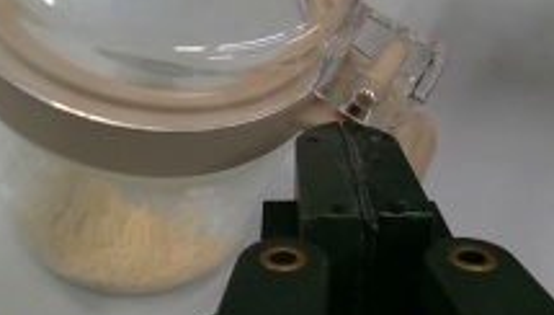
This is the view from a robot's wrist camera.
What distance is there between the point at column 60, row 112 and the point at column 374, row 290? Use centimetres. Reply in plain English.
The distance of the point at column 60, row 112 from the point at column 374, row 290 is about 6.4 cm.
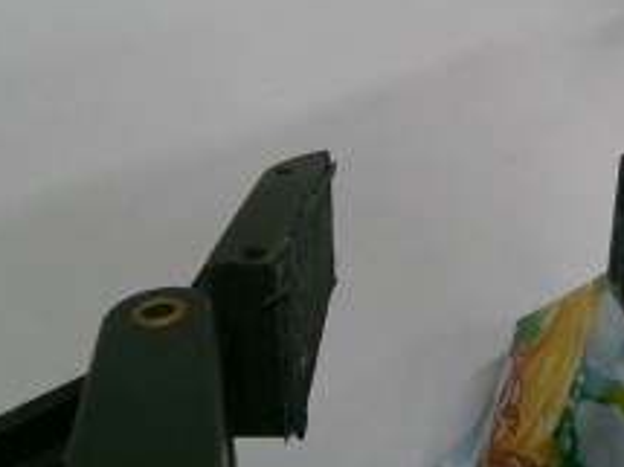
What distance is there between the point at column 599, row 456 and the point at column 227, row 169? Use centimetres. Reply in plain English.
The distance of the point at column 599, row 456 from the point at column 227, row 169 is about 14.3 cm.
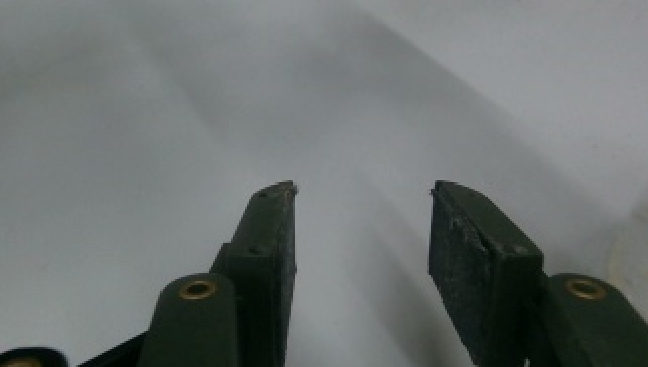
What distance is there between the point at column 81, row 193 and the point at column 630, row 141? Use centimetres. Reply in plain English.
The distance of the point at column 81, row 193 from the point at column 630, row 141 is about 21.6 cm.
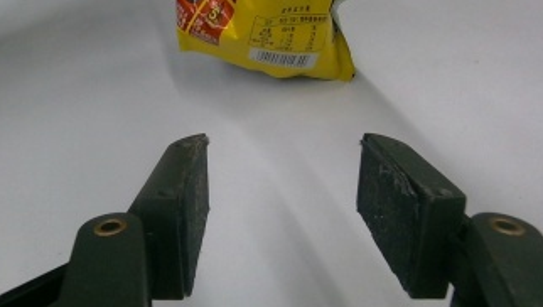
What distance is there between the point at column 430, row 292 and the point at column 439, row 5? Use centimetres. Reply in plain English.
The distance of the point at column 430, row 292 from the point at column 439, row 5 is about 21.1 cm.
